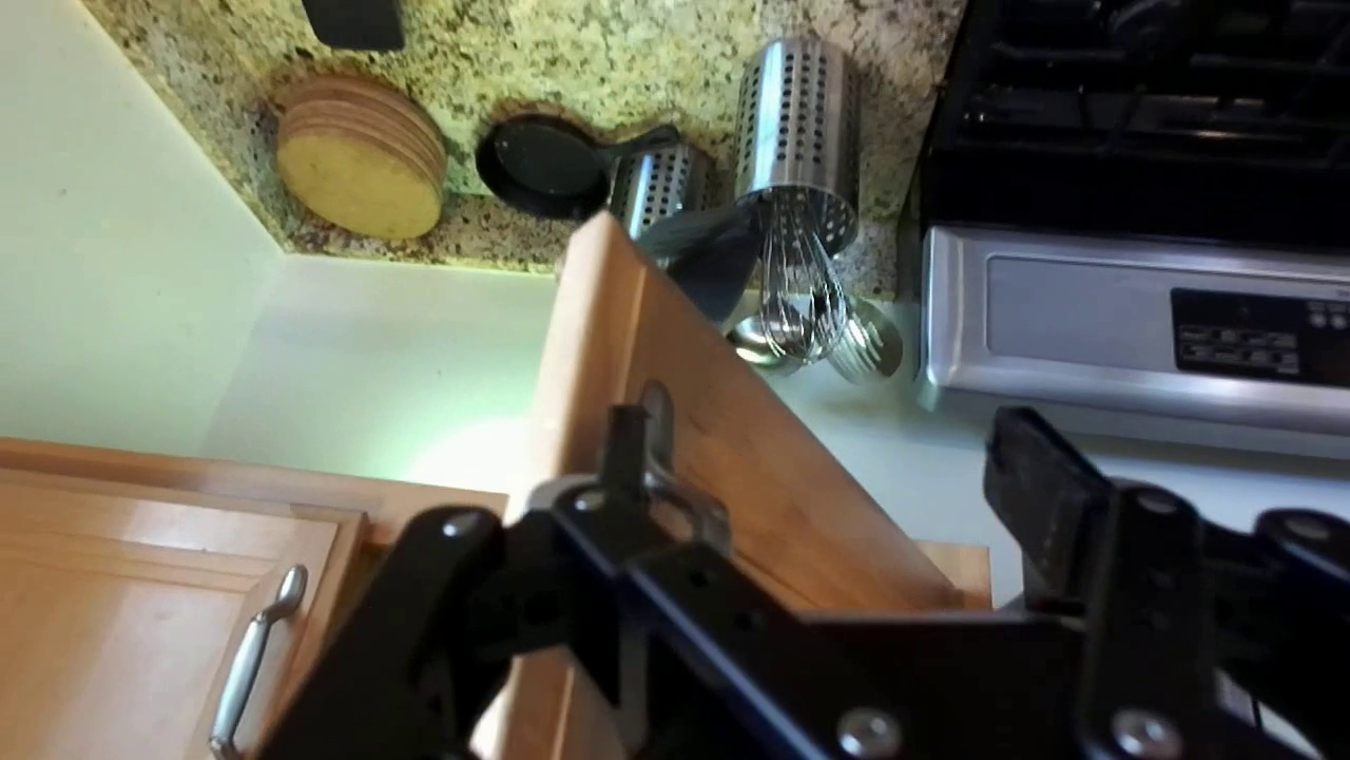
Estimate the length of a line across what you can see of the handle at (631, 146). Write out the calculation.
Physical size ≈ 9.5 cm
Edges: (601, 157), (678, 131)
Size in the image = √((678 − 601)² + (157 − 131)²) = 81 px
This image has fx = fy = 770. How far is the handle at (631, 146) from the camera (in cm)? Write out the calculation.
Distance = focal length × physical size / size in the image = 770 × 9.5 / 81 = 90.3 cm
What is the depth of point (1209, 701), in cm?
7.3
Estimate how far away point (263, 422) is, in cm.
88.9
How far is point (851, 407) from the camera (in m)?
0.851
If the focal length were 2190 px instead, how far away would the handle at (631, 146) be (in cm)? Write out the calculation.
Distance = focal length × physical size / size in the image = 2190 × 9.5 / 81 = 256.9 cm
